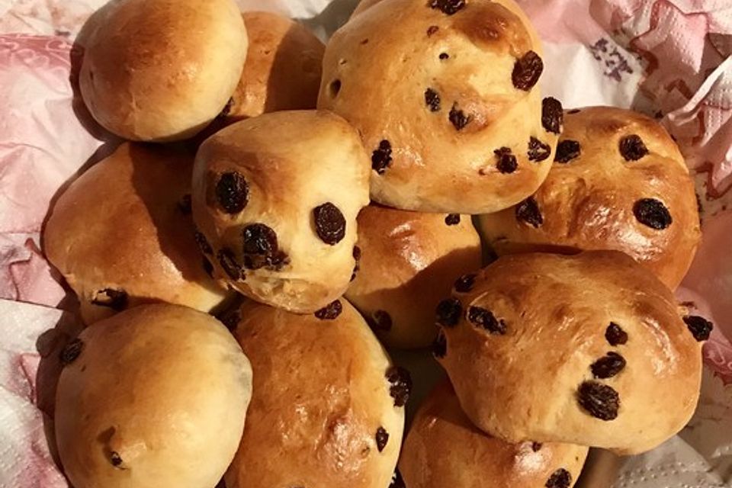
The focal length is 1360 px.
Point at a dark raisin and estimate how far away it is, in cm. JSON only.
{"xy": [261, 247], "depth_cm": 38.5}
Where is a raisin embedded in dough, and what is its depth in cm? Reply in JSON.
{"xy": [329, 223], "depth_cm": 39.0}
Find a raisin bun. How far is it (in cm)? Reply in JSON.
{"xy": [573, 351], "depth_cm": 39.1}
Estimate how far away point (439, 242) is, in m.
0.453
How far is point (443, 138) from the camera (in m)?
0.410
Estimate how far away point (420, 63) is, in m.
0.410
